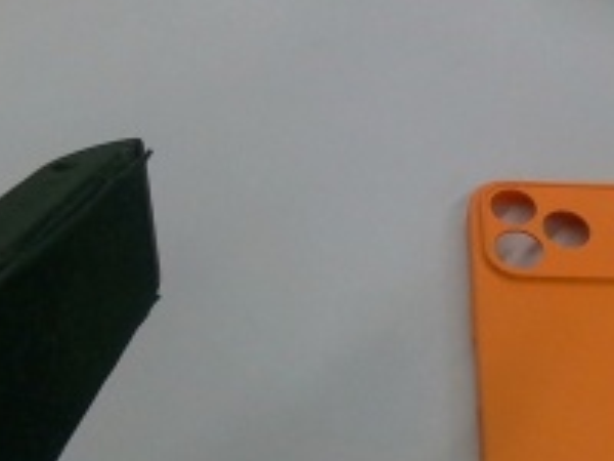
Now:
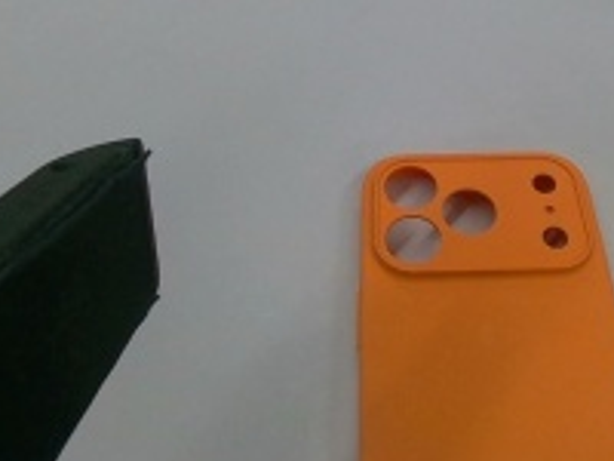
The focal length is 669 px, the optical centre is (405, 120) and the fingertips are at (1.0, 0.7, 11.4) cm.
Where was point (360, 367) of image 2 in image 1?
[477, 353]
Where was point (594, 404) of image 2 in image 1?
out of view
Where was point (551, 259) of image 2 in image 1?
out of view
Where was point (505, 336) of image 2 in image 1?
[605, 334]
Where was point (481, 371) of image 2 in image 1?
[585, 362]
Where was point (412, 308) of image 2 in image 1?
[521, 306]
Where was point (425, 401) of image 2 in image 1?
[537, 384]
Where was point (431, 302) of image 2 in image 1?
[537, 302]
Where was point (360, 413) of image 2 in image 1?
[480, 392]
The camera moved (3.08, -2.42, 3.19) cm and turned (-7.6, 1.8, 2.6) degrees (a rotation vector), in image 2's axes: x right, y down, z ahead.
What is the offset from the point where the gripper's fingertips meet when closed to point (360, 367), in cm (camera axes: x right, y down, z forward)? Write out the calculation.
Same point in image 1: (477, 353)
Lens distortion: small
With the camera's turn undone = (477, 353) rotated by (7.6, -1.8, -2.6) degrees = (462, 254)
Parallax in y = 254 − 367 = -113 px
Pixels from centre = 254 − 120 = 134 px
Depth = (focal length × move down − pixels from centre × move ahead) / parallax = (669 × (-2.42) − 134 × 3.19) / (-113) = (-1618.98 − 427.46) / (-113) = -2046.44 / (-113) = 18.1 cm
Right of the camera = (x − centre x) × depth / focal length = (360 − 405) × 18.1 / 669 = -1.2 cm
Down from the camera = (y − centre y) × depth / focal length = (367 − 120) × 18.1 / 669 = 6.7 cm
From the fingertips = (right, down, depth) − fingertips = (-1.2, 6.7, 18.1) − (1.0, 0.7, 11.4) = (-2.2, 6.0, 6.7) cm
Between the fingers? no
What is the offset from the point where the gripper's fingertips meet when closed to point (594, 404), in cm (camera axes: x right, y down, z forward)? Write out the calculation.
Same point in image 1: out of view, so can't triangulate
Depth by eye ≈ 17.5 cm
Right of the camera = (x − centre x) × depth / focal length = (594 − 405) × 17.5 / 669 = 4.9 cm
Down from the camera = (y − centre y) × depth / focal length = (404 − 120) × 17.5 / 669 = 7.4 cm
From the fingertips = (right, down, depth) − fingertips = (4.9, 7.4, 17.5) − (1.0, 0.7, 11.4) = (3.9, 6.7, 6.1) cm
Between the fingers? no
